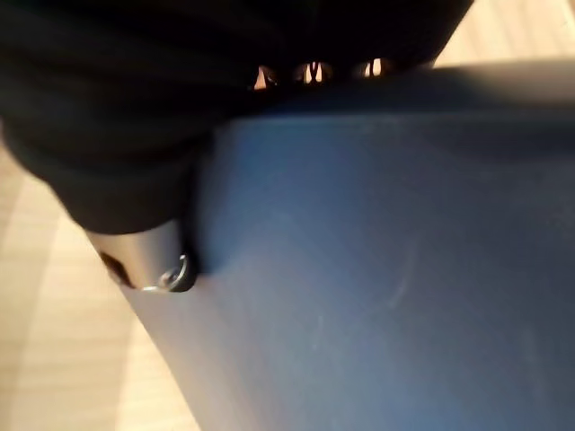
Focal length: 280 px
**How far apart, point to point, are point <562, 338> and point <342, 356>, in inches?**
1.4 in

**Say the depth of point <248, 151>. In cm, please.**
6.2 cm

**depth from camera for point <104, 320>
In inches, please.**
6.6 in

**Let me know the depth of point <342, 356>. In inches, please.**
2.4 in

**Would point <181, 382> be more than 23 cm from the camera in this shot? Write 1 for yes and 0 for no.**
0

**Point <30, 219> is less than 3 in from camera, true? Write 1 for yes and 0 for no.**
0

